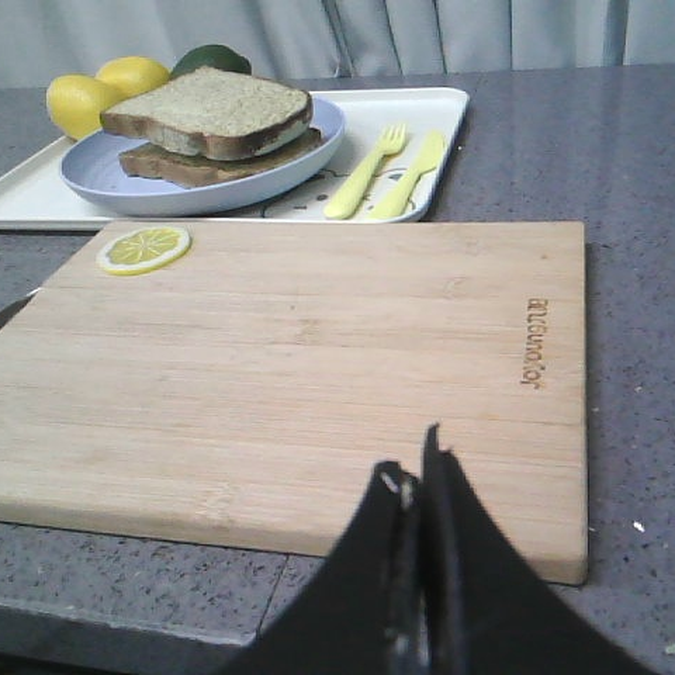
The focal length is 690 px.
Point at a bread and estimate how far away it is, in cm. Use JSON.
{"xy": [214, 113], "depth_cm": 52.8}
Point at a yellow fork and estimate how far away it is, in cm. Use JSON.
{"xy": [342, 207], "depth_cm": 49.4}
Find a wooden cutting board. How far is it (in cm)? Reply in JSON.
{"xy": [217, 397], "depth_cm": 33.2}
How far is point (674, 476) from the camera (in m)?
0.288
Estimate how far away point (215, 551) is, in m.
0.281
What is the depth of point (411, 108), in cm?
66.2
